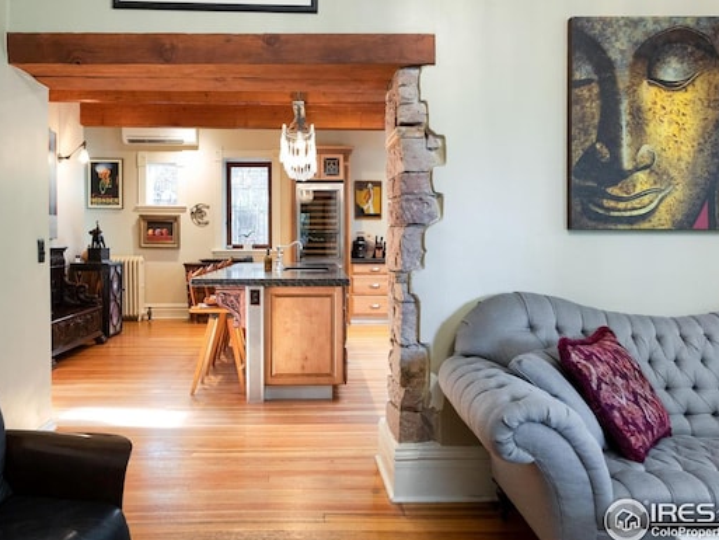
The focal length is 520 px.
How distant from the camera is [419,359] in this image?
2.46m

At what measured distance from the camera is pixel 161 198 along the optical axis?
25.2 ft

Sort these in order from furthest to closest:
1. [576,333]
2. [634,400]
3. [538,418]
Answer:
[576,333], [634,400], [538,418]

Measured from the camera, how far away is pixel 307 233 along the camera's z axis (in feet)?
24.1

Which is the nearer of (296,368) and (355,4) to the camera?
(355,4)

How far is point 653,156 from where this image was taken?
250 cm

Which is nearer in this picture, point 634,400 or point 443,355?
point 634,400

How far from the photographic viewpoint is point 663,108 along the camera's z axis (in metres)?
2.51

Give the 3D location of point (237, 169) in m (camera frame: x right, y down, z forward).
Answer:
(-1.87, -1.54, 7.78)

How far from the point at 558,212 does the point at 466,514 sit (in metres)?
1.45

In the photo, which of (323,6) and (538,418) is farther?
(323,6)

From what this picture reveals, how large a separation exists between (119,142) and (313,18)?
20.3ft

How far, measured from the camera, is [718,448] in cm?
194

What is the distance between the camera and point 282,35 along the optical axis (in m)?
2.37

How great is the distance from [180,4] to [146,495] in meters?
2.30

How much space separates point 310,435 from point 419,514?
1062mm

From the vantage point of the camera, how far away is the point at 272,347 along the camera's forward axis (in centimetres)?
389

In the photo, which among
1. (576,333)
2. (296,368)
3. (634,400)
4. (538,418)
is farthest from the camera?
(296,368)

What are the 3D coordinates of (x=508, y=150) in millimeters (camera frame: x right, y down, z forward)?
(702, -566, 2497)

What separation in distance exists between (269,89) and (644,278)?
6.88 ft

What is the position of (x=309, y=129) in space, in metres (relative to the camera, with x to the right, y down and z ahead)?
(-0.44, -1.22, 4.47)

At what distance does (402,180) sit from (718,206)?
4.93 ft

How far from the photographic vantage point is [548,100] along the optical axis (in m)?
2.51
